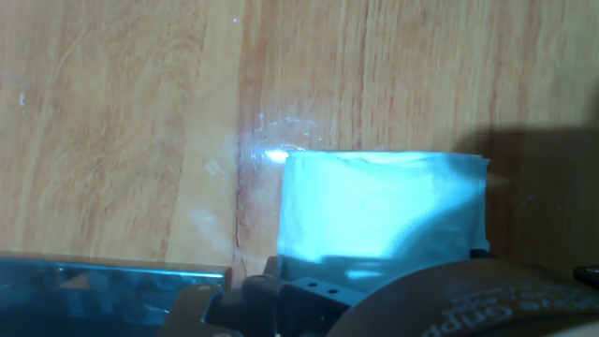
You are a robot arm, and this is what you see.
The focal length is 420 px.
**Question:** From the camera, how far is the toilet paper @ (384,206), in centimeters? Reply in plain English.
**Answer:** From where the picture was taken, the toilet paper @ (384,206) is about 19.0 centimeters away.

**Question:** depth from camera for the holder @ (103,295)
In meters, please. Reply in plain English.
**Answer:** The holder @ (103,295) has a depth from the camera of 0.277 meters.

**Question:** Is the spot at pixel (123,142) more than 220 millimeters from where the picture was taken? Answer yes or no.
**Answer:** Yes.

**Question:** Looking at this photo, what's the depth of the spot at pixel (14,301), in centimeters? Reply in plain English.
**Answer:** Seen from the camera, the spot at pixel (14,301) lies at a depth of 28.5 centimeters.

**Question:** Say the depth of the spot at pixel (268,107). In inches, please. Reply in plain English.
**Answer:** The camera sees the spot at pixel (268,107) at a depth of 10.5 inches.

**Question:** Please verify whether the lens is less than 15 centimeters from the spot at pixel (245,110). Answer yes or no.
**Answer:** No.

